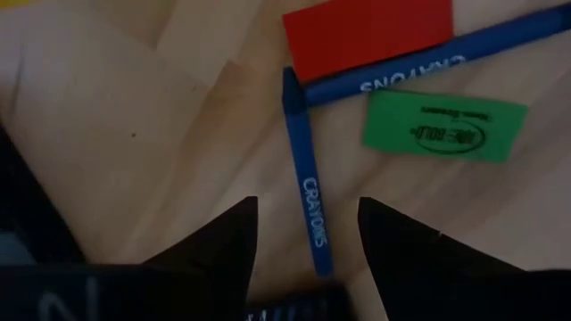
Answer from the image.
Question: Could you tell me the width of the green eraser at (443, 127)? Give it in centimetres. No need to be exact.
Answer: 2 cm

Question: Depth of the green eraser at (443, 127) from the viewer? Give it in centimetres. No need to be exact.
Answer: 10 cm

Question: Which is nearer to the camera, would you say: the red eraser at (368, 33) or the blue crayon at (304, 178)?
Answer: the red eraser

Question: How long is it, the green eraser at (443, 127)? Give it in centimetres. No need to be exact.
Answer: 5 cm

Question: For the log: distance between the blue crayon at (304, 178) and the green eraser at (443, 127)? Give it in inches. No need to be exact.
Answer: 2 in

